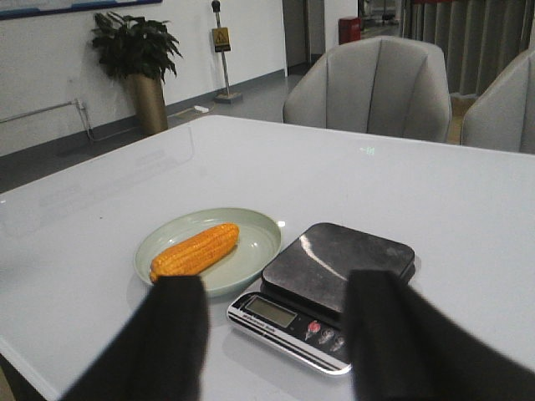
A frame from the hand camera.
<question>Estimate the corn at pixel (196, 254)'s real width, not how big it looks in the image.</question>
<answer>0.043 m</answer>
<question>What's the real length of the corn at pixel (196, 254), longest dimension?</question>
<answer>0.128 m</answer>
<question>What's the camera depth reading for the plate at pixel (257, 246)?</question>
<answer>0.570 m</answer>
